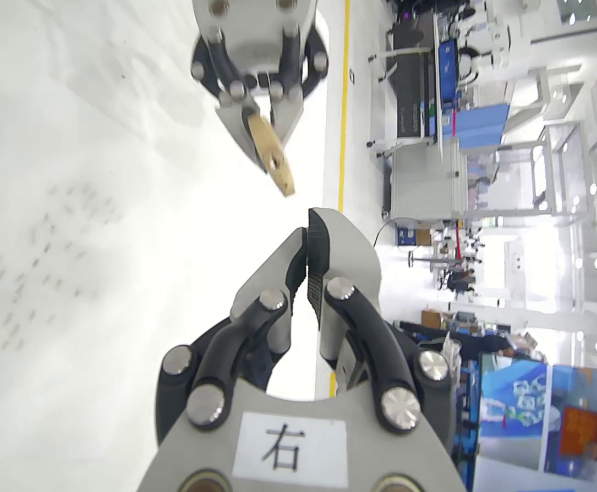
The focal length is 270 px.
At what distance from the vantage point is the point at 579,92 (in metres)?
4.339

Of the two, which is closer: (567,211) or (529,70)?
(567,211)

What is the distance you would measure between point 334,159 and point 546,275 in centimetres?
548.6

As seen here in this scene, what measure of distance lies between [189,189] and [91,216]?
0.110m

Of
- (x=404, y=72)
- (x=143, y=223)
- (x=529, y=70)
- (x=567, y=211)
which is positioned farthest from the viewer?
(x=529, y=70)

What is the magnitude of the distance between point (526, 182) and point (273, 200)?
137.89 inches

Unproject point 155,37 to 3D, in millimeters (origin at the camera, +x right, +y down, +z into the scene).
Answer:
(-159, -234, 265)

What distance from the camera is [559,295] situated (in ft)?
16.128

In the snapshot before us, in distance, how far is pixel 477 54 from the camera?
3.197 m

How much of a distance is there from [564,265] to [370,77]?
521.8 centimetres

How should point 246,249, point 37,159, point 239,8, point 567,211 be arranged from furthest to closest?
point 567,211 > point 246,249 > point 37,159 > point 239,8

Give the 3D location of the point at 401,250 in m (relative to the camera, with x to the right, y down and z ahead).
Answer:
(1.635, 0.047, 4.101)

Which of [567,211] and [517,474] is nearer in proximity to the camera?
[517,474]

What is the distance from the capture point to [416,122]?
2.886 m

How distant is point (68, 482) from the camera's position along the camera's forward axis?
0.222 m

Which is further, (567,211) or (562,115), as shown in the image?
(562,115)

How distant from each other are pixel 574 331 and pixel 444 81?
5.289 m

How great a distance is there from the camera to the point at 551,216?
254.5 centimetres

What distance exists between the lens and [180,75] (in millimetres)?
294

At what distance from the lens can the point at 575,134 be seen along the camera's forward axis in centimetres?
250.1

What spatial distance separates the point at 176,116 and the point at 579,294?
23.214 ft

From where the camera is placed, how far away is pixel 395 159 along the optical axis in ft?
10.664

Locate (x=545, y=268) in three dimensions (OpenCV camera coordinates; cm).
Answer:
(485.0, 44.4, 502.3)
